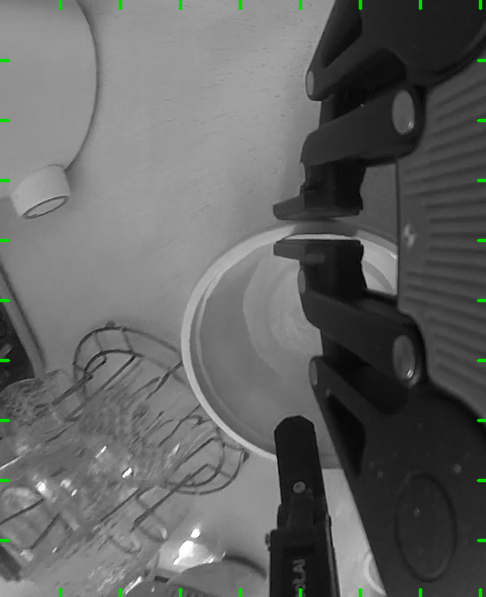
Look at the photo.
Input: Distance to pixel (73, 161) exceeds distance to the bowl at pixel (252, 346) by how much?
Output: 7.7 cm
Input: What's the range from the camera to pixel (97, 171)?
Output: 26.5 cm
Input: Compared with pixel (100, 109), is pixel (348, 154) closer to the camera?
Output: Yes
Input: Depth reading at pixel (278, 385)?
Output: 19.6 cm
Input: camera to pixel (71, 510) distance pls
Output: 21.7 cm
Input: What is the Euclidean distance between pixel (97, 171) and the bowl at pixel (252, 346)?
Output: 16.7 cm
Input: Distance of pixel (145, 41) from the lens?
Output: 21.2 cm
